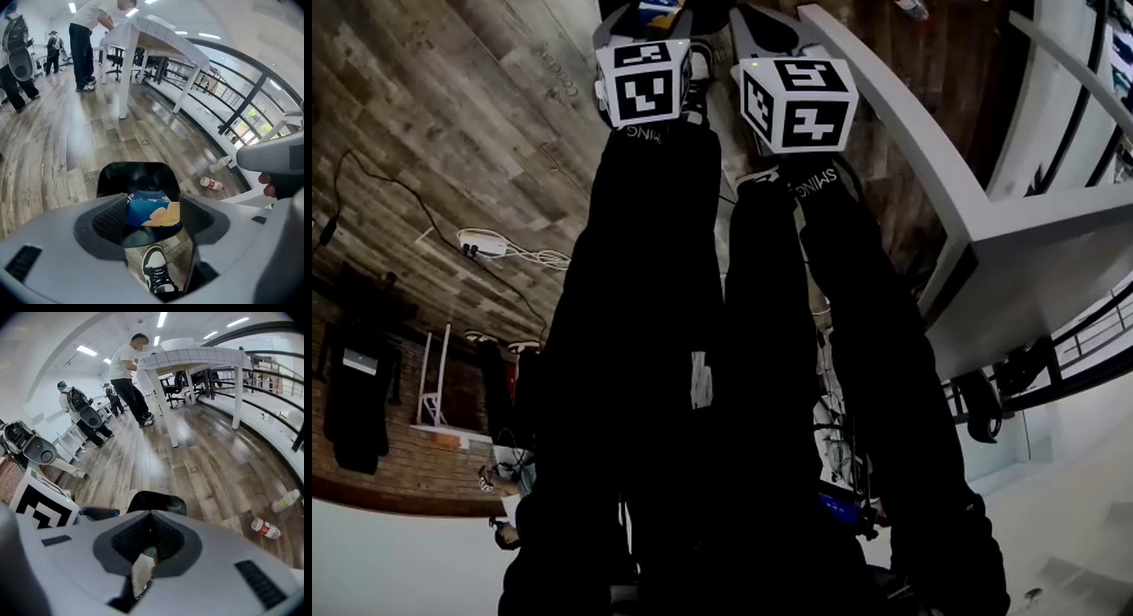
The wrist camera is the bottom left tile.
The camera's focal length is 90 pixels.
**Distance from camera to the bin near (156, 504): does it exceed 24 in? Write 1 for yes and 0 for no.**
0

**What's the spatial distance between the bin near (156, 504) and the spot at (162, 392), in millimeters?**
Best guess: 676 mm.

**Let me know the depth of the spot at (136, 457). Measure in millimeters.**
Estimated at 1009 mm.

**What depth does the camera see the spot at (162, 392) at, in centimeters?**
About 52.3 cm.

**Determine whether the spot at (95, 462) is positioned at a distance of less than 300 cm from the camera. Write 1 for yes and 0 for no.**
1

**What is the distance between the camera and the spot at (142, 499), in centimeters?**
Roughly 37.1 cm from the viewpoint.

